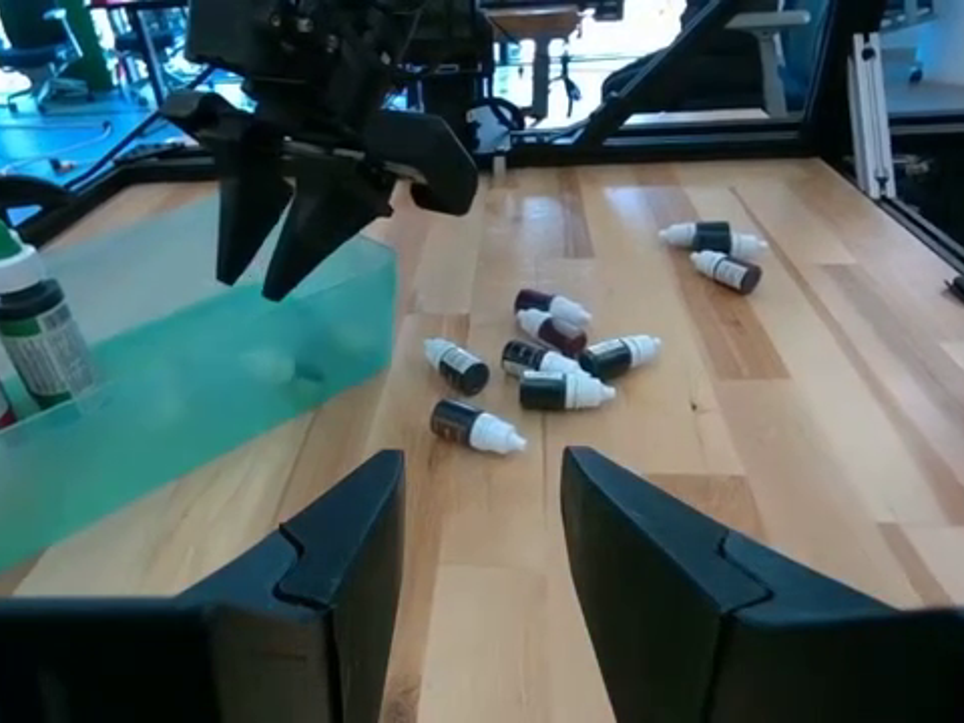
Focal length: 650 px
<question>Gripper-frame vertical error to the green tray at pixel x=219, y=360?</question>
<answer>4.5 cm down</answer>
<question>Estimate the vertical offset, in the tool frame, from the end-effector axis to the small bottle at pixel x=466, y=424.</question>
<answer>7.7 cm down</answer>
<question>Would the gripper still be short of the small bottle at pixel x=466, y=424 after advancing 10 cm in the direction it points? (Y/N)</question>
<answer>Y</answer>
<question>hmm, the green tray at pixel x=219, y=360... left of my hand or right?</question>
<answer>left</answer>
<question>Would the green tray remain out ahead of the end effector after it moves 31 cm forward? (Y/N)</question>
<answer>N</answer>
